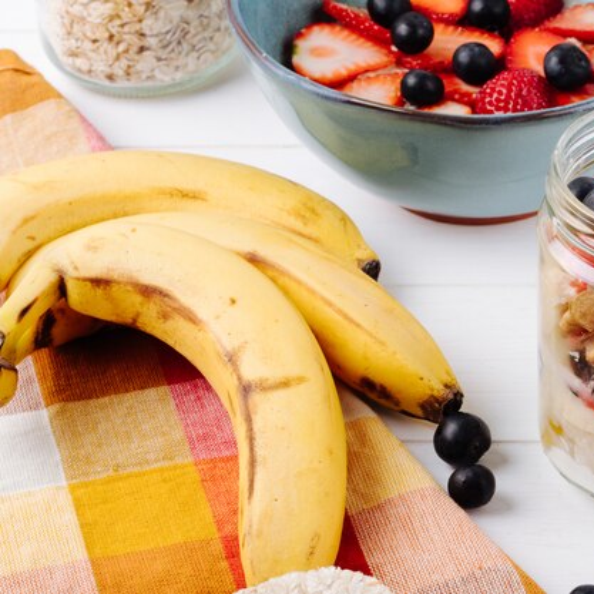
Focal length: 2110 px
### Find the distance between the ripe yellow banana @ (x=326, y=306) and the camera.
Approx. 67.3 centimeters

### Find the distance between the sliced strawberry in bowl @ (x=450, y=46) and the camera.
Approx. 78.5 centimeters

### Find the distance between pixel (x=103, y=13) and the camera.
Approx. 81.5 centimeters

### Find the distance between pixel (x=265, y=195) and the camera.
Approx. 73.1 centimeters

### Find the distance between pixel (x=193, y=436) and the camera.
Approx. 67.9 centimeters

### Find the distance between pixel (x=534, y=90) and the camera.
Approx. 73.4 centimeters

